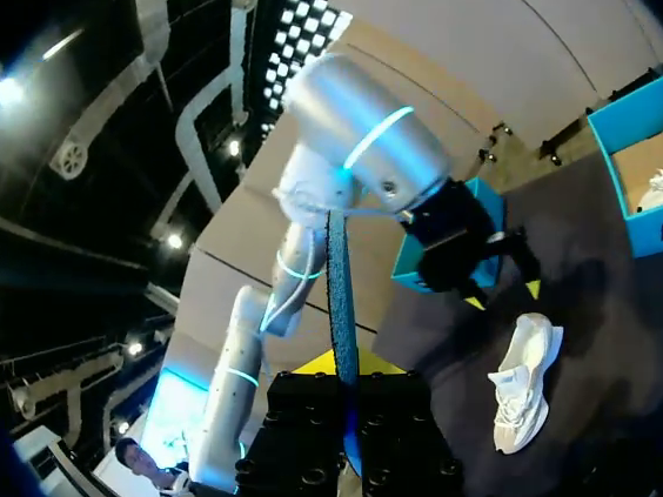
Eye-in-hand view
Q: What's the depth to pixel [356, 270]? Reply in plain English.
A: Pixel [356, 270] sits about 203cm away.
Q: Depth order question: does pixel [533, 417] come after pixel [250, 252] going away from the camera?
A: no
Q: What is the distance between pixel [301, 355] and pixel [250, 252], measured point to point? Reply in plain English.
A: roughly 90cm
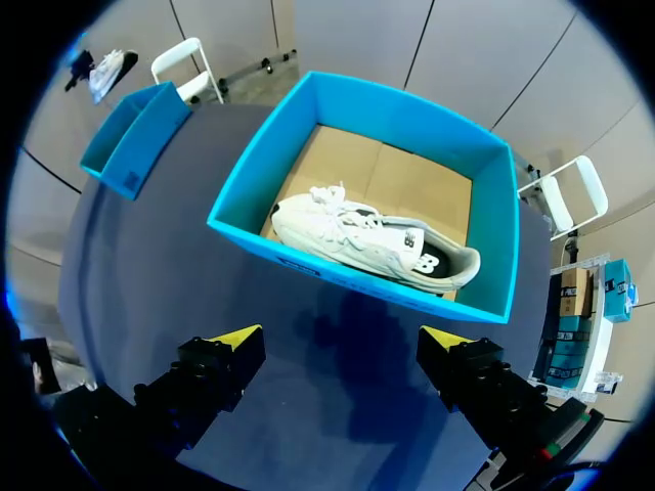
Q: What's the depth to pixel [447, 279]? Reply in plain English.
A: Pixel [447, 279] sits about 24cm away.
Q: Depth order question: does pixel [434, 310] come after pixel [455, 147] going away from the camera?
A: no
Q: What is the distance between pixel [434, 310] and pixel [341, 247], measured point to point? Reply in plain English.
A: roughly 15cm
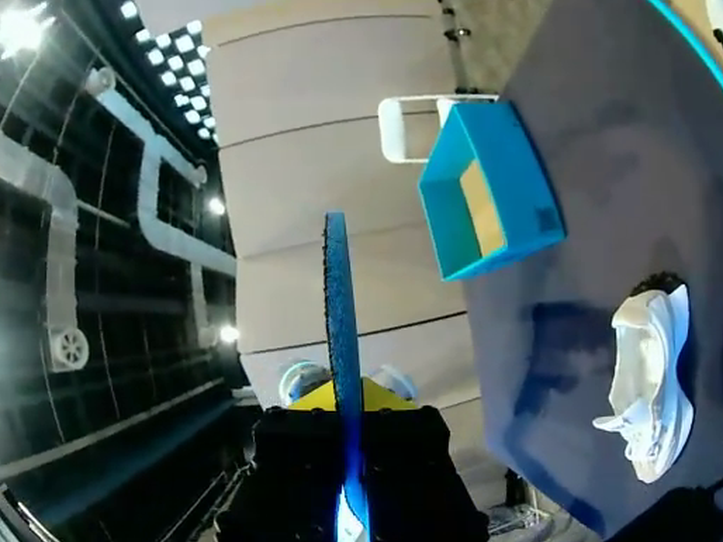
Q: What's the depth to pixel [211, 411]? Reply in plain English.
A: Pixel [211, 411] sits about 524cm away.
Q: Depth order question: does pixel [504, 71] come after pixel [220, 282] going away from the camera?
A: no
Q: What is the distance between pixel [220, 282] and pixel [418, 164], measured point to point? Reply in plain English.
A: roughly 544cm
